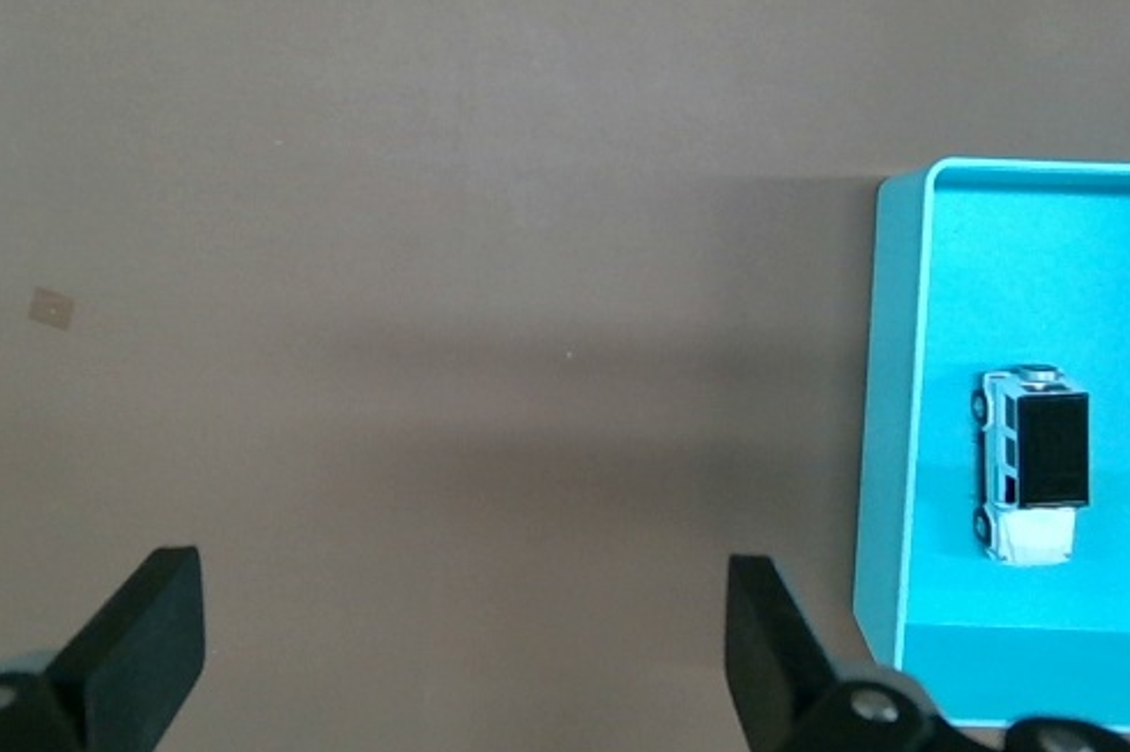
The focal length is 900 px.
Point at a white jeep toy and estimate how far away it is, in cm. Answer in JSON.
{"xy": [1029, 411], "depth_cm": 53.1}
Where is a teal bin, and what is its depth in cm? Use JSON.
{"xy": [1117, 273], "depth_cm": 57.7}
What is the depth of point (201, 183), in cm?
59.3
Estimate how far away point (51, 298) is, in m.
0.602
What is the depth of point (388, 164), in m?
0.588
